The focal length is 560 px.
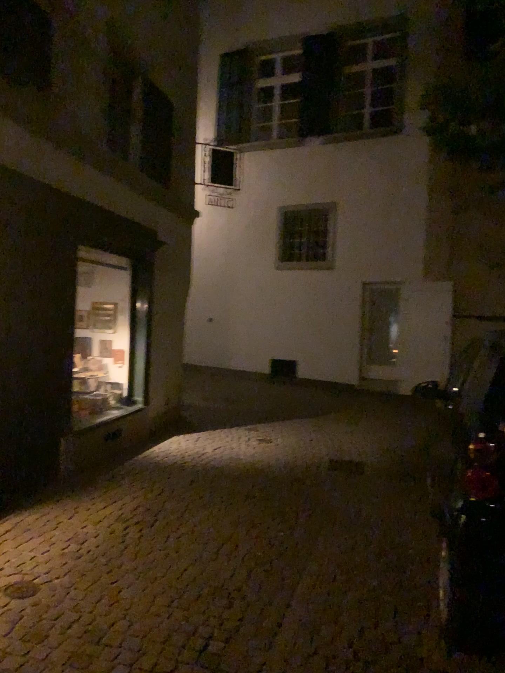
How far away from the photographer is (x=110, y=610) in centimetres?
283

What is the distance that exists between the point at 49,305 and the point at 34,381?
644 mm

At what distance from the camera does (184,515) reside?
417 cm

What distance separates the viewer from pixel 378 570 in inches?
136

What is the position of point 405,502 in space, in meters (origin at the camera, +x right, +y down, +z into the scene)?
(1.26, 1.42, 4.62)

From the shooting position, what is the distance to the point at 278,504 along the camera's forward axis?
450 cm

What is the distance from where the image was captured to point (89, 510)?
4094mm

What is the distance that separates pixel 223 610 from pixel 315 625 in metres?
0.48

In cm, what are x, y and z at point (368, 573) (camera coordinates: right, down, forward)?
(71, 149, 342)

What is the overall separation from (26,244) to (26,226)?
0.44ft

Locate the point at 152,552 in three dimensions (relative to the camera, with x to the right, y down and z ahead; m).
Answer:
(-0.62, 1.40, 3.51)

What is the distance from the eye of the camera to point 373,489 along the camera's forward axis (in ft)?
16.1

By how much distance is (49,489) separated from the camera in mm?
4418

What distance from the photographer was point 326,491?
4848mm

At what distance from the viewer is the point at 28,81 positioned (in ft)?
13.3

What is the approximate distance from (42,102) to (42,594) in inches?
130
